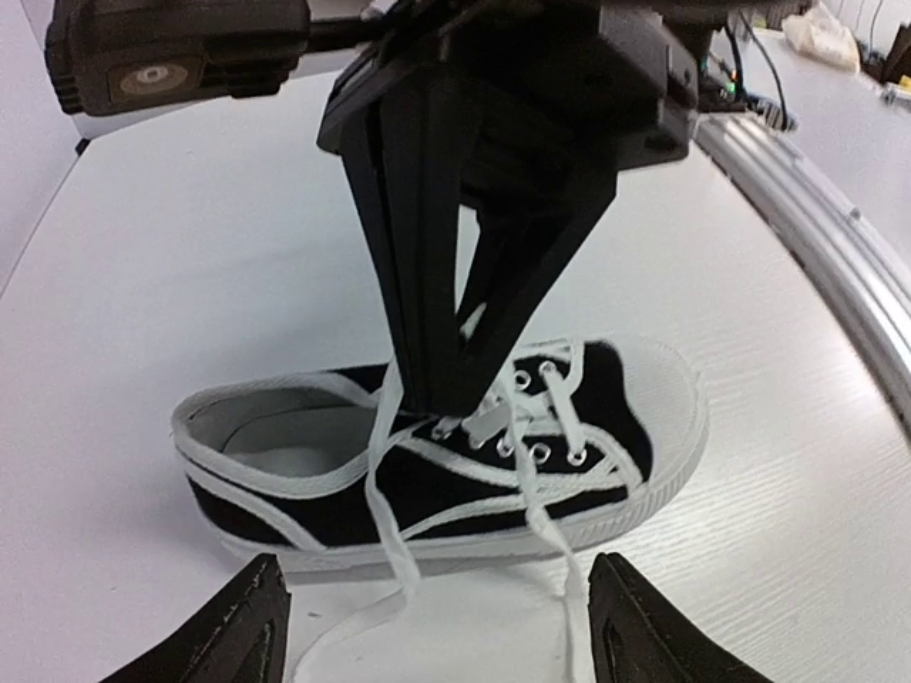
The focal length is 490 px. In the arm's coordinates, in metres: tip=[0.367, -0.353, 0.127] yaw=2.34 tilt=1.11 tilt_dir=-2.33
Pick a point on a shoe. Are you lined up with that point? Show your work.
Shoe: at (429, 470)
Spot straight below the gripper: (465, 623)
Gap right in the picture ≈ -0.010 m
Gap up in the picture ≈ 0.053 m
Picture right, in the arm's axes = (cos(yaw), sin(yaw)) = (cos(2.34), sin(2.34)) = (-0.696, 0.718)
Picture up, in the arm's axes = (-sin(yaw), cos(yaw)) = (-0.718, -0.696)
Move = gap right × picture right + gap up × picture up = -0.010 × (-0.696, 0.718) + 0.053 × (-0.718, -0.696) = (-0.031, -0.044) m
New position = tip + move = (0.367, -0.353) + (-0.031, -0.044) = (0.336, -0.397) m
Distance to move = √((-0.031)² + (-0.044)²) = 0.054 m
Lined up (within 0.02 m)? 0.054 ≥ 0.02, so no
